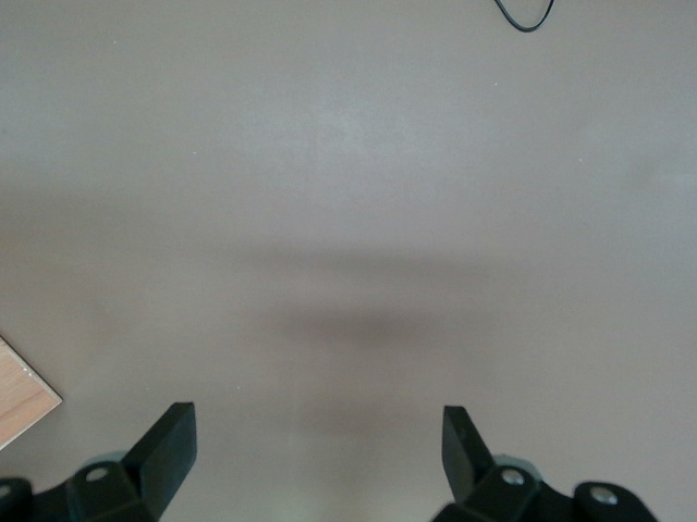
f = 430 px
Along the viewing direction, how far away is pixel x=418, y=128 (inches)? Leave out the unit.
21.4
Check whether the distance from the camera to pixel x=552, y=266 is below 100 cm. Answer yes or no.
Yes
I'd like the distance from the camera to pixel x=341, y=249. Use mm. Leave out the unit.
574
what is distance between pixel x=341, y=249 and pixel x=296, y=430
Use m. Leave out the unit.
0.273
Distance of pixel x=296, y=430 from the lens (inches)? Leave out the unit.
24.6
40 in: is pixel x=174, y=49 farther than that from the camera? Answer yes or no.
No
